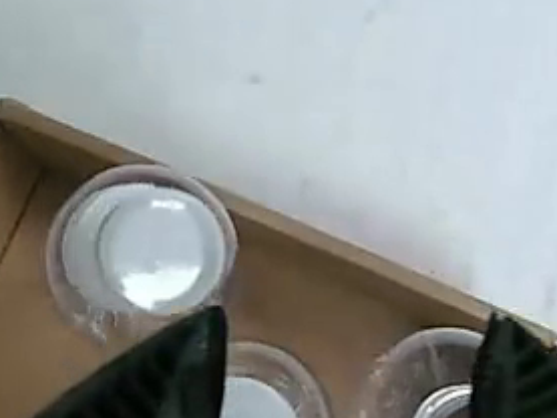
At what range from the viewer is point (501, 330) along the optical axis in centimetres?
13.1

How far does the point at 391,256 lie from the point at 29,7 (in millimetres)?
143

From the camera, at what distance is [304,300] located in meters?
0.276

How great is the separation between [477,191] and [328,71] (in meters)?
0.060

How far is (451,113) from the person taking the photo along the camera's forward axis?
0.947 feet

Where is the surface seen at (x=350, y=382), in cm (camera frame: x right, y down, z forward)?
(2.1, 5.2, 27.0)

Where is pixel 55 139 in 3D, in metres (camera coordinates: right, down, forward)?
(-0.058, -0.018, 0.235)

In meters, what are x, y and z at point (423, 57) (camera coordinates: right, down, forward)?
(0.046, -0.048, 0.293)

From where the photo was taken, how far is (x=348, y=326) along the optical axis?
0.274 m

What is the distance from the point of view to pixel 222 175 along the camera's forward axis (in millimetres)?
287

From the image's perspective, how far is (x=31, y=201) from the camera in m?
0.281

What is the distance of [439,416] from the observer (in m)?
0.178

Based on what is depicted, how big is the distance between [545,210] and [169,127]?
12.0 centimetres

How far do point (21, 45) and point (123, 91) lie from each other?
0.038 metres

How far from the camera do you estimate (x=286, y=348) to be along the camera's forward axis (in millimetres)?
273

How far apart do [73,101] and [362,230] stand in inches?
3.99

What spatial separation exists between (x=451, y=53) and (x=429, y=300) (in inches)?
3.56

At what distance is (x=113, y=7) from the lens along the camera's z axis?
0.982 feet
